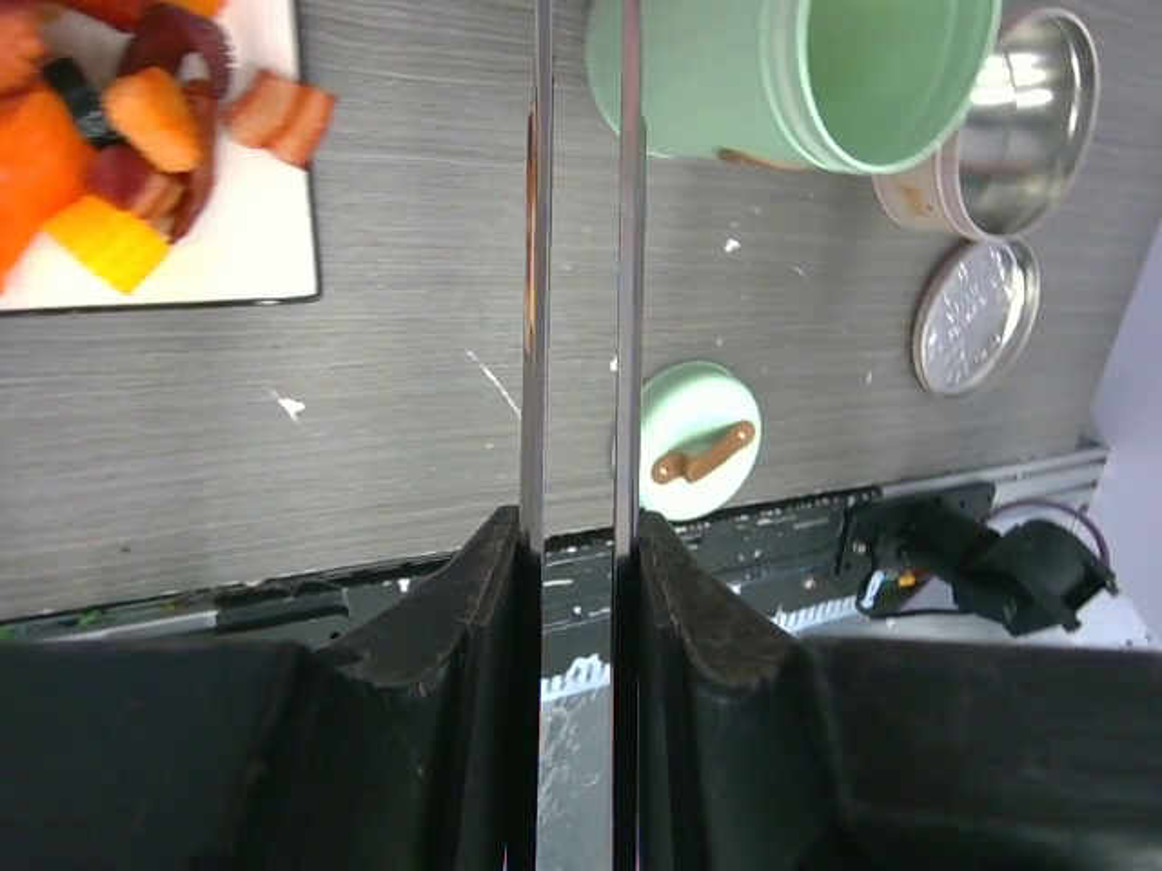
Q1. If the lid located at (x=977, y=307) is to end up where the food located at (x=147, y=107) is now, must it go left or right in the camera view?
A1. Left.

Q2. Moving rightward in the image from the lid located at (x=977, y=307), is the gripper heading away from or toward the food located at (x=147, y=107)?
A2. Away from.

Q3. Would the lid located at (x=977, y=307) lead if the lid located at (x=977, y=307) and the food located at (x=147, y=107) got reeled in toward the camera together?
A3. No.

